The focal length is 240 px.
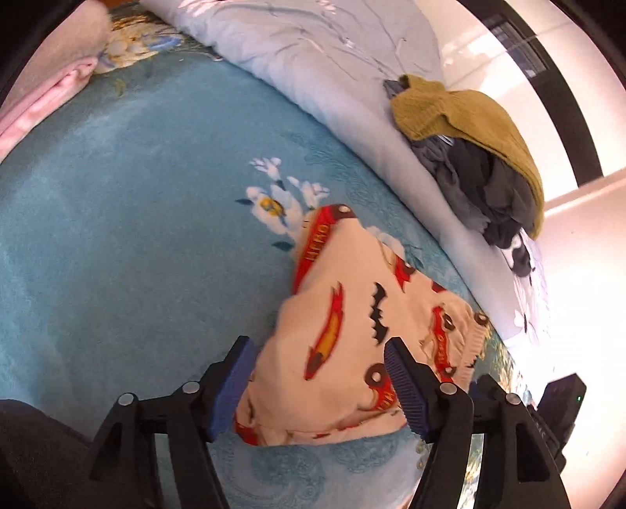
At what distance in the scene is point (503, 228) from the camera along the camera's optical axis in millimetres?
325

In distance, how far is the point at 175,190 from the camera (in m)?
0.15

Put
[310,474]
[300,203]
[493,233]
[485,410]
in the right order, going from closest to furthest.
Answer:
[485,410]
[310,474]
[300,203]
[493,233]

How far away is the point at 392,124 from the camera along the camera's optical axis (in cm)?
26.8

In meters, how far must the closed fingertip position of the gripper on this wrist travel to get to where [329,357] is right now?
0.02

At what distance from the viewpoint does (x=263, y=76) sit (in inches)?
8.09

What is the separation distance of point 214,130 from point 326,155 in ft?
0.40

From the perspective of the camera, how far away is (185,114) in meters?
0.17

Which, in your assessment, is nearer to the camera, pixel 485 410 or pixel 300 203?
pixel 485 410

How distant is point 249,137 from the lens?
19.8 centimetres

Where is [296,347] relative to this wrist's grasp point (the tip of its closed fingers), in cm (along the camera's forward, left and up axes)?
(-0.1, 1.0, -0.5)

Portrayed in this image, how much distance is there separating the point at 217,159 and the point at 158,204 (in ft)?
0.21

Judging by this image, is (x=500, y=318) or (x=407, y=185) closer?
(x=407, y=185)

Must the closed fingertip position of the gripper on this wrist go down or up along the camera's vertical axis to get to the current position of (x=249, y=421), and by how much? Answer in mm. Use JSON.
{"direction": "down", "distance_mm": 54}

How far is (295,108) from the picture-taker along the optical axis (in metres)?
0.24

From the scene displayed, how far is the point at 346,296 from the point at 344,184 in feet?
0.48

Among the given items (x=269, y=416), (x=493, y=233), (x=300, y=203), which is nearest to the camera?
(x=269, y=416)

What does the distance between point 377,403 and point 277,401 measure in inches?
2.59

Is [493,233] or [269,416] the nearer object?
[269,416]

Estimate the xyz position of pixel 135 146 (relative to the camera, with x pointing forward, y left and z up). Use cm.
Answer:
(13.7, 15.0, 10.8)

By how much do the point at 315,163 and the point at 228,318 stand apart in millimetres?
176

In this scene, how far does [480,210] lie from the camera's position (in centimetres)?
26.9

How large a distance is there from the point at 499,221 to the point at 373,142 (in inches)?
8.95

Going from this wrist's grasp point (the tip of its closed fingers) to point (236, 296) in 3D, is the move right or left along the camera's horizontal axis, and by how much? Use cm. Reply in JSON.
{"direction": "left", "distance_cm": 5.5}

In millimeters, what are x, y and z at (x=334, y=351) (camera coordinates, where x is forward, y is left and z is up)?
(137, -11, -45)

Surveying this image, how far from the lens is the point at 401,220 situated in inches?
11.07

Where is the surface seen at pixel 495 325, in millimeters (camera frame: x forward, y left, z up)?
(368, -352, -97)
